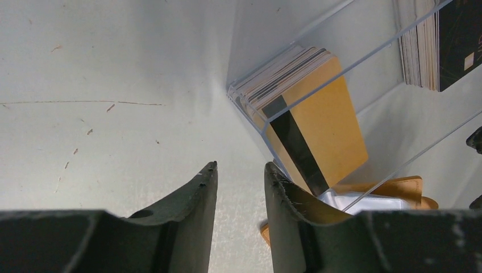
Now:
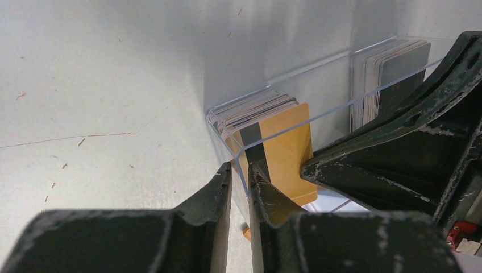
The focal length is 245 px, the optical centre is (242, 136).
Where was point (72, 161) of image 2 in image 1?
[98, 128]
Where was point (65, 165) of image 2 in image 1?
[90, 130]
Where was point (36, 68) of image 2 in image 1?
[76, 20]
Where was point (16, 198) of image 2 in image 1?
[37, 160]
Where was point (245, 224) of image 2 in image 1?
[264, 222]
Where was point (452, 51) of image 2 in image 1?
moved
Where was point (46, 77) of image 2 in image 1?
[85, 31]
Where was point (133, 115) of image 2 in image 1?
[167, 85]
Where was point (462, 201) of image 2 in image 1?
out of view
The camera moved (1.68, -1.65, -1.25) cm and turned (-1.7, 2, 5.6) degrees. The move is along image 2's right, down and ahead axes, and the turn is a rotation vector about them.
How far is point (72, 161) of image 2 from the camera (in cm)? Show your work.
Match in image 1: (98, 128)
Lens distortion: small
With the camera's turn undone = (98, 128) rotated by (1.7, -2, -5.6) degrees = (86, 135)
Parallax in y = 135 - 161 = -26 px
Pixels from centre = 135 - 136 = -1 px
Depth = (focal length · move down - pixels from centre · move ahead) / parallax = (245 · (-1.65) - (-1) · (-1.25)) / (-26) = (-404.25 - 1.25) / (-26) = -405.5 / (-26) = 15.6 cm
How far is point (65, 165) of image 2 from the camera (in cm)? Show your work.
Match in image 1: (90, 130)
Lens distortion: small
With the camera's turn undone = (90, 130) rotated by (1.7, -2, -5.6) degrees = (78, 138)
Parallax in y = 138 - 165 = -27 px
Pixels from centre = 138 - 136 = 2 px
Depth = (focal length · move down - pixels from centre · move ahead) / parallax = (245 · (-1.65) - 2 · (-1.25)) / (-27) = (-404.25 - (-2.5)) / (-27) = -401.75 / (-27) = 14.9 cm
